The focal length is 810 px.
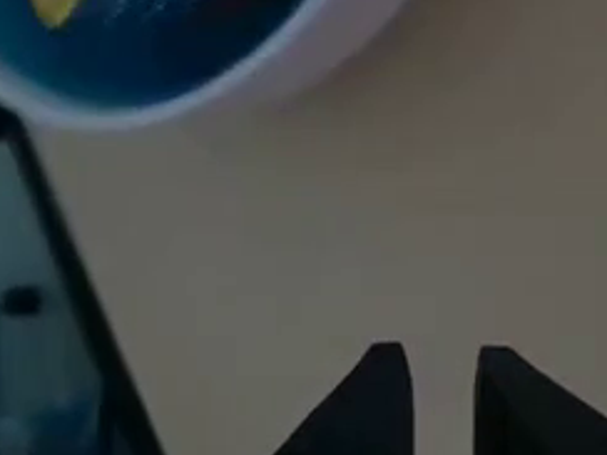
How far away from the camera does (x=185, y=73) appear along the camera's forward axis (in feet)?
0.736

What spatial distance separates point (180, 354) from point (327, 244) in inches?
3.36

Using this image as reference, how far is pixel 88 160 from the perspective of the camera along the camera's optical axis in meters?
0.358

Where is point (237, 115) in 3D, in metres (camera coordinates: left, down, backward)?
(0.025, -0.043, -0.310)

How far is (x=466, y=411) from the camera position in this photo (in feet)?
0.871

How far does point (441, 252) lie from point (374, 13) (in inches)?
3.53

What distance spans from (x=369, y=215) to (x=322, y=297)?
0.036 metres

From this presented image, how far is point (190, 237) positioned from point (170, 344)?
0.151ft

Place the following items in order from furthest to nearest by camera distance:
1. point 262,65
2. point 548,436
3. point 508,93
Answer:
point 508,93
point 262,65
point 548,436

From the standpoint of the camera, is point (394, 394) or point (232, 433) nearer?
point (394, 394)

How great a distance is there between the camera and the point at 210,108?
21.0 cm

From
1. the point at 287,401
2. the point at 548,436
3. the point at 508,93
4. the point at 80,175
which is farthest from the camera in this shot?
the point at 80,175

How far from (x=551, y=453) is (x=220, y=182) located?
25.5 cm

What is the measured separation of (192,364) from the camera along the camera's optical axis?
330 mm

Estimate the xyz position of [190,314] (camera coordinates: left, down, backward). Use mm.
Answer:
(45, 35, -330)

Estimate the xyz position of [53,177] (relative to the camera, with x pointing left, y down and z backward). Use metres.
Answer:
(0.112, -0.022, -0.371)

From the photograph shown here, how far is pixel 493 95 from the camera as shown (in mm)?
255

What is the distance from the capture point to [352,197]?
285 millimetres

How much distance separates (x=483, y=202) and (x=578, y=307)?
45mm

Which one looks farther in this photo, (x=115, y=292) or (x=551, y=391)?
(x=115, y=292)

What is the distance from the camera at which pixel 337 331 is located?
29.2 centimetres

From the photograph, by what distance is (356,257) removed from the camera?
0.936 feet

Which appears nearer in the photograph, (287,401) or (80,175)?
(287,401)
